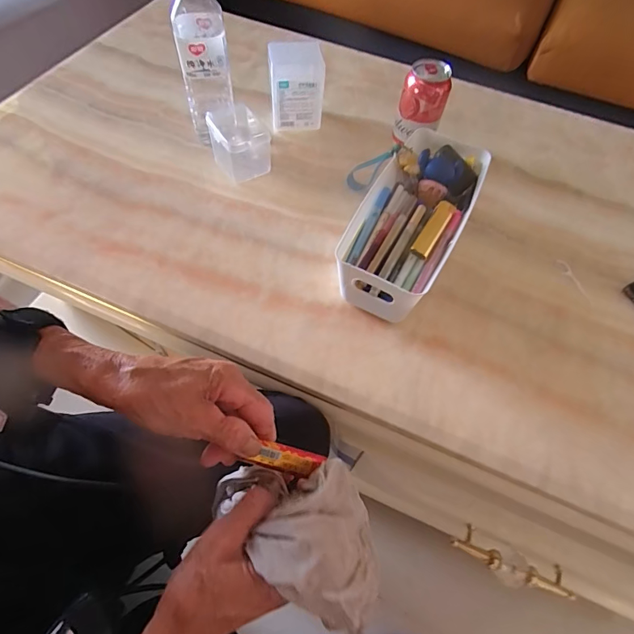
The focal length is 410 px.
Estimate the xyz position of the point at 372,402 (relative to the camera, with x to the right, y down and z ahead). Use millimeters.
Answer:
(58, 88, 429)

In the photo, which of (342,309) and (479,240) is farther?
(479,240)

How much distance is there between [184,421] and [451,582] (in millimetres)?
662

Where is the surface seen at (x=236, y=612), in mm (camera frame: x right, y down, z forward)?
(-50, 185, 259)

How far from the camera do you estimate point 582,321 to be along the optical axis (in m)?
0.499

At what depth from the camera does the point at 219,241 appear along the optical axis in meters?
0.530

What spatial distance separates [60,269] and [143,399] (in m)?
0.315

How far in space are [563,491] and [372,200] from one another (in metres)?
0.356

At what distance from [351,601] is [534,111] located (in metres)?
0.789

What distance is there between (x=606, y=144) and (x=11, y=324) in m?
0.840

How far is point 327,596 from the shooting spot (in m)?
0.260

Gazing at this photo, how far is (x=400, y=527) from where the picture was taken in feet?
2.462

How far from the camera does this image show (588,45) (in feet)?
3.439

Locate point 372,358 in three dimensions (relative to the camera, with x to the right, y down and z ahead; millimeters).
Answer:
(61, 46, 459)

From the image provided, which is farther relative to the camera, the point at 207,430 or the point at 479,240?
the point at 479,240

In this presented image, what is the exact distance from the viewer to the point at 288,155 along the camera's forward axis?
2.037 ft

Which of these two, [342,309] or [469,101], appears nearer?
[342,309]

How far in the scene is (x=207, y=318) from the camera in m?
0.468

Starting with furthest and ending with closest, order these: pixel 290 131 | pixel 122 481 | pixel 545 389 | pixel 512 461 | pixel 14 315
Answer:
pixel 290 131
pixel 545 389
pixel 512 461
pixel 122 481
pixel 14 315

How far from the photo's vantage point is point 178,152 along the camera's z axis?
0.608 m

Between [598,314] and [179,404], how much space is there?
0.495 metres

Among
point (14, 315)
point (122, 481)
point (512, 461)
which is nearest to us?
point (14, 315)

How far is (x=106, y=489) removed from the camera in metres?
0.344
